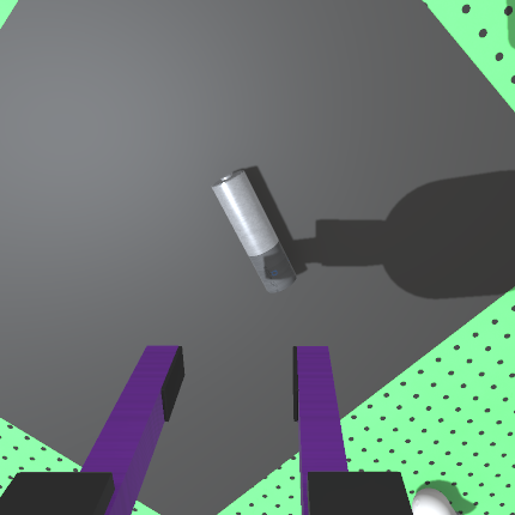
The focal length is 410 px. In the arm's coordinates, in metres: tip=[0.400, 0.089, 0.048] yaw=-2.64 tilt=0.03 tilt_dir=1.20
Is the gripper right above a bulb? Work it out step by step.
Bulb: at (432, 506)
Going straight down, the gripper lands at: (256, 270)
Offset right in the picture ≈ 0.115 m
Offset up in the picture ≈ -0.171 m
Picture right, in the arm's axes = (cos(yaw), sin(yaw)) = (cos(-2.64), sin(-2.64)) = (-0.877, -0.481)
Picture up, in the arm's axes = (-sin(yaw), cos(yaw)) = (0.481, -0.877)
Move = offset right × picture right + offset up × picture up = 0.115 × (-0.877, -0.481) + (-0.171) × (0.481, -0.877) = (-0.183, 0.095) m
Target = tip + move = (0.400, 0.089) + (-0.183, 0.095) = (0.217, 0.184) m
Distance to move = √((-0.183)² + 0.095²) = 0.206 m
Lined up (within 0.02 m)? 0.206 ≥ 0.02, so no
